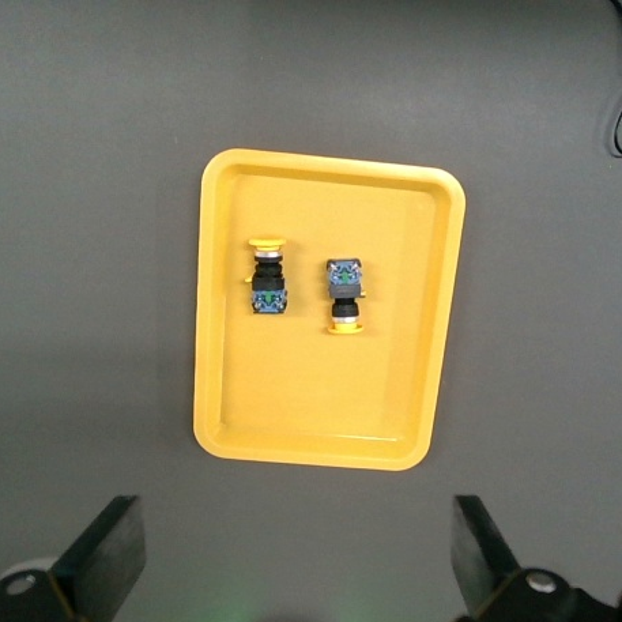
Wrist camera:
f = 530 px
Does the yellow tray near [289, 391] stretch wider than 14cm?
Yes
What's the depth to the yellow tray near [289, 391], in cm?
60.5cm
